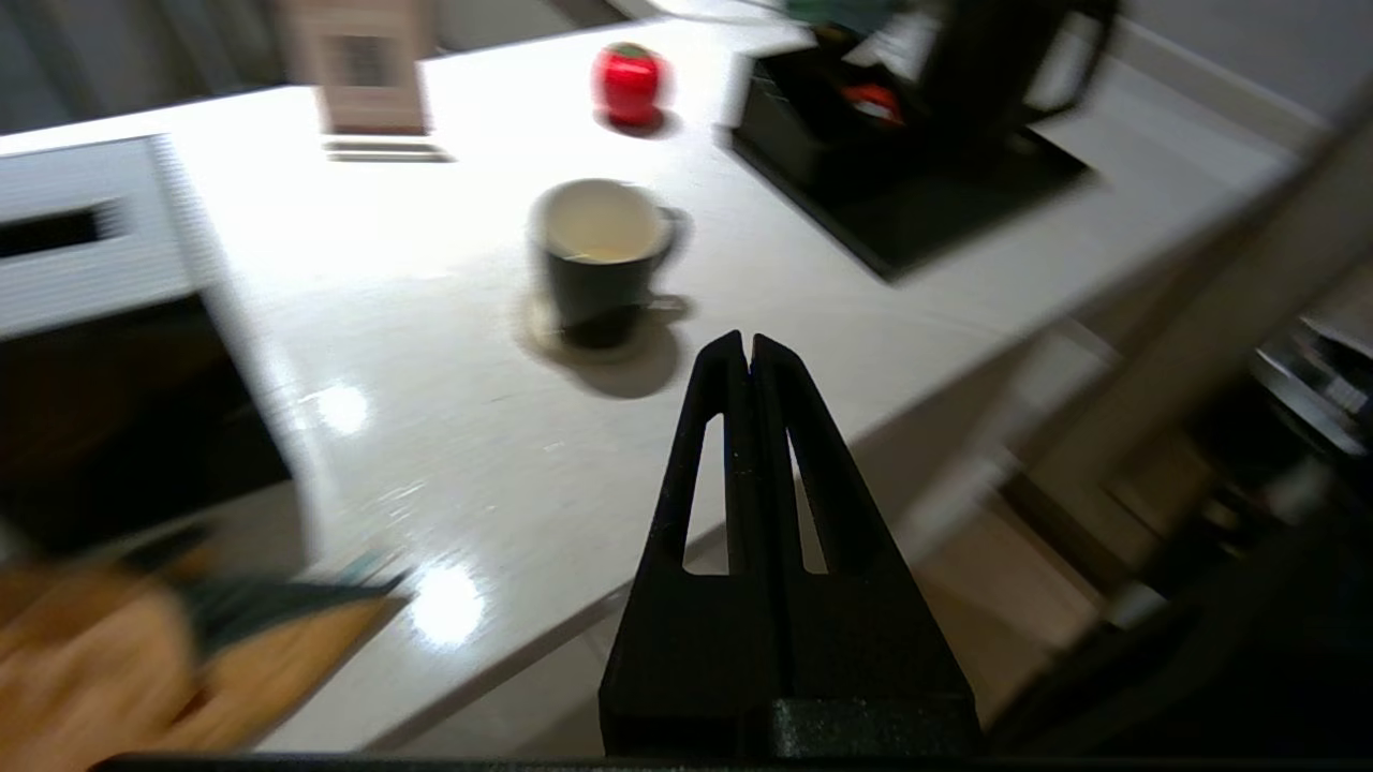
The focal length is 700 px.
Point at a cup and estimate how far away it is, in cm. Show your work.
Pixel: (603, 226)
Endpoints: (559, 325), (625, 184)
Span in the image = sqrt((625 - 559)**2 + (325 - 184)**2) = 156 px
Physical span ~ 11.0 cm
Distance from the camera = focal length * physical span / span in the image = 700 * 11.0 / 156 = 49.4 cm
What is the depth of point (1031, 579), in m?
1.408
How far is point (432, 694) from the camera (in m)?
0.360
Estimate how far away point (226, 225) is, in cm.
54.4
